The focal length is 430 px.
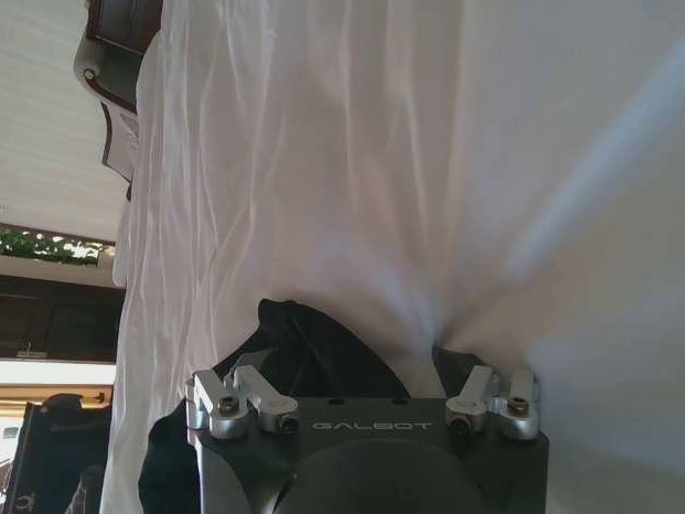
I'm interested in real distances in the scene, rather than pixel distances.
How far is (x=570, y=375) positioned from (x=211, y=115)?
46.3cm

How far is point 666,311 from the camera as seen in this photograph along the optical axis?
0.340 ft

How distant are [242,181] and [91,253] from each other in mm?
5363

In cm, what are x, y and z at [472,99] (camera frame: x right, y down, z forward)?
(5.1, -6.2, 17.1)

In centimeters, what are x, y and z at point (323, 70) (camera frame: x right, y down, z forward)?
(-1.2, -12.3, 28.3)

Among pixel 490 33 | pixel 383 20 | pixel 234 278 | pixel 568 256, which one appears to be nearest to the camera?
pixel 568 256

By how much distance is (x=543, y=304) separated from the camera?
13.6cm

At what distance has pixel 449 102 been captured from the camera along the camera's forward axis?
18.1 centimetres

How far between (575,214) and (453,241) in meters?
0.047

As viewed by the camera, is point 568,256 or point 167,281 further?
point 167,281

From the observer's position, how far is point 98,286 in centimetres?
455.2

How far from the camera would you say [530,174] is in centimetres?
14.3

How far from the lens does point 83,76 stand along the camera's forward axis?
234.3cm

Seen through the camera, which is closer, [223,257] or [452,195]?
[452,195]

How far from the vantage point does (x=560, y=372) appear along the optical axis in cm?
12.8

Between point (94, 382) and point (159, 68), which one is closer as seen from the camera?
point (159, 68)

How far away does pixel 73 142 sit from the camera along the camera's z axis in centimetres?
328.2

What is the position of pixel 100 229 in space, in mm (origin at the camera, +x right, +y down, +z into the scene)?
(-2225, -248, 3922)

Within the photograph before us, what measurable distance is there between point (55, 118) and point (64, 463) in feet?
7.811

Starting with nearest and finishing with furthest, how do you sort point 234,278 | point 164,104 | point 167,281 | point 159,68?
point 234,278, point 167,281, point 164,104, point 159,68

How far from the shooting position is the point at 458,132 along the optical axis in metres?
0.174

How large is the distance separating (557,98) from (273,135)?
0.226 metres

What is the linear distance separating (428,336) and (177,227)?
18.79 inches
